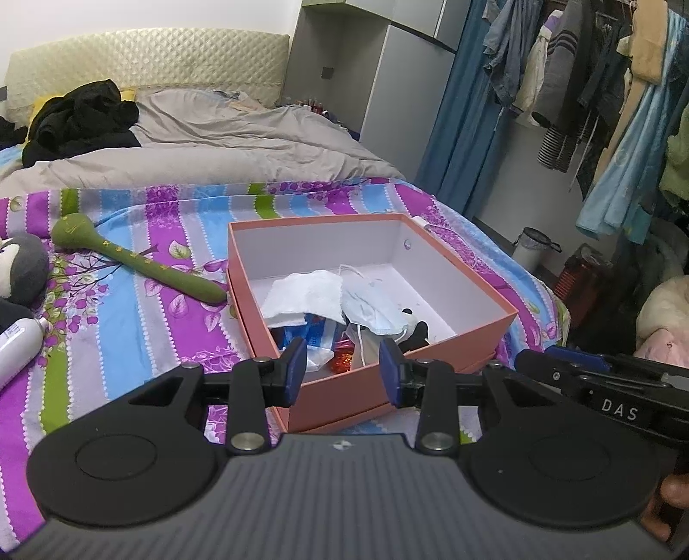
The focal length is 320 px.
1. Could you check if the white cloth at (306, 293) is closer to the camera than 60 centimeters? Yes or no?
yes
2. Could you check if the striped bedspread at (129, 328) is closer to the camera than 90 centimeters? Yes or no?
yes
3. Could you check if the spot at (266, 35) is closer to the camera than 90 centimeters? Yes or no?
no
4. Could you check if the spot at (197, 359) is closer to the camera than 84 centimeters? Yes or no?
yes
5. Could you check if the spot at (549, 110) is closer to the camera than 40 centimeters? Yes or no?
no
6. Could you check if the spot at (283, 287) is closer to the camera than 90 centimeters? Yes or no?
yes
